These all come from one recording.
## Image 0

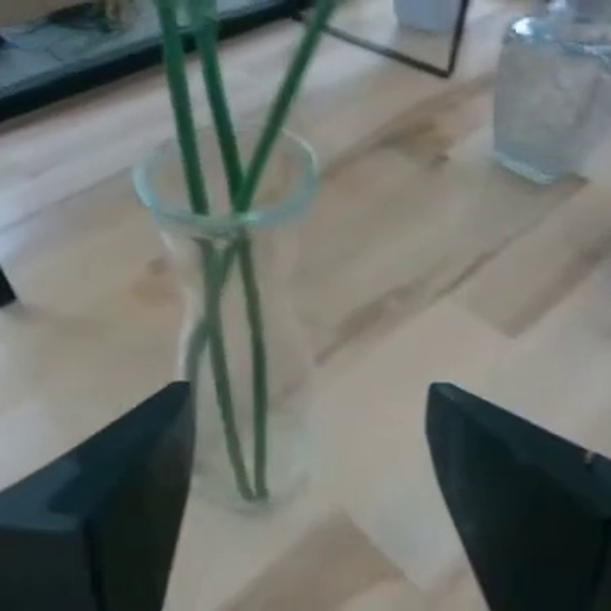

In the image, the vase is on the right.
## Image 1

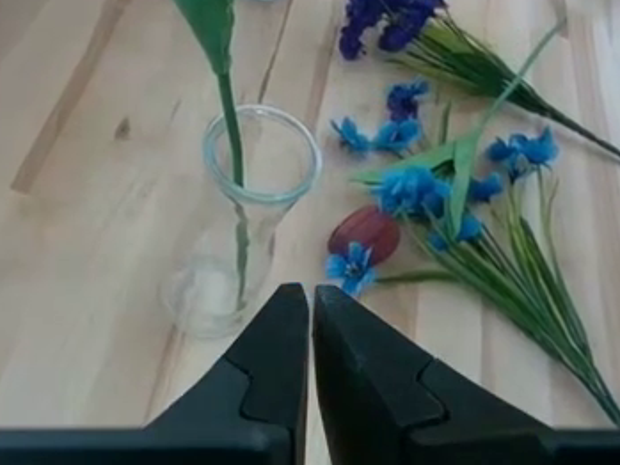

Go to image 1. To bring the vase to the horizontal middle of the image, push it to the right.
